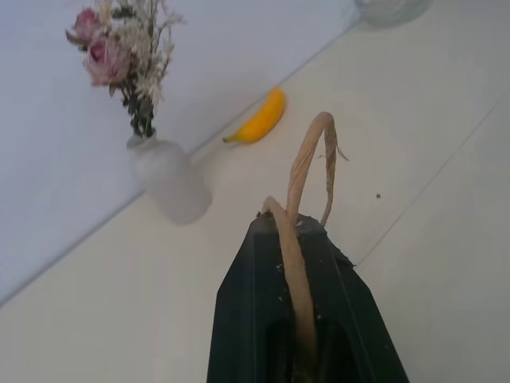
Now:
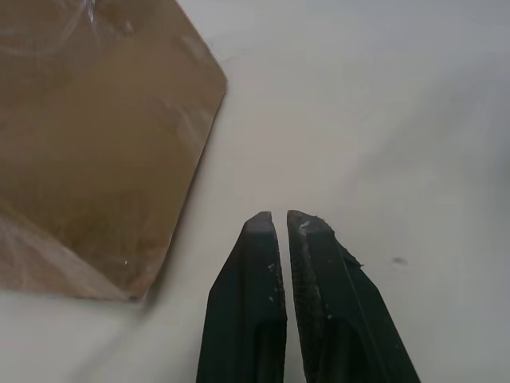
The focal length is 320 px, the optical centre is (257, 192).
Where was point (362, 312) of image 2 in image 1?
on the gripper
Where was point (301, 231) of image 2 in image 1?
on the gripper
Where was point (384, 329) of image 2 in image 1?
on the gripper
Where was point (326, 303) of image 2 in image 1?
on the gripper
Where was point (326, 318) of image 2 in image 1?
on the gripper
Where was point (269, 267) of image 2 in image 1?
on the gripper
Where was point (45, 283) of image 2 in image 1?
out of view
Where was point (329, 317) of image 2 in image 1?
on the gripper
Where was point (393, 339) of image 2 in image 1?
on the gripper
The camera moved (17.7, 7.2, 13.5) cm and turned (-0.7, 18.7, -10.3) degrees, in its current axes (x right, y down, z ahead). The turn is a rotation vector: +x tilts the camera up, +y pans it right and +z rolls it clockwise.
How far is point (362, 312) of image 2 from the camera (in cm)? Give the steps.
Match in image 1: it moves with the camera, so can't triangulate
Depth by eye ≈ 6.1 cm
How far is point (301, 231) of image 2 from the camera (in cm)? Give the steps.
Match in image 1: it moves with the camera, so can't triangulate
Depth by eye ≈ 7.9 cm
